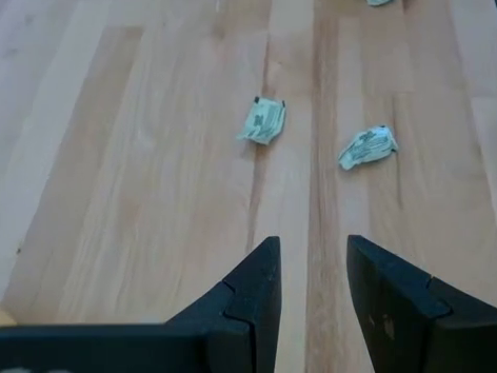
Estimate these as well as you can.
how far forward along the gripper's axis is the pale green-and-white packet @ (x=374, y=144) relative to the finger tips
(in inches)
7.0 inches
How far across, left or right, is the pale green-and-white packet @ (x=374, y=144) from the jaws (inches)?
2.6 inches right
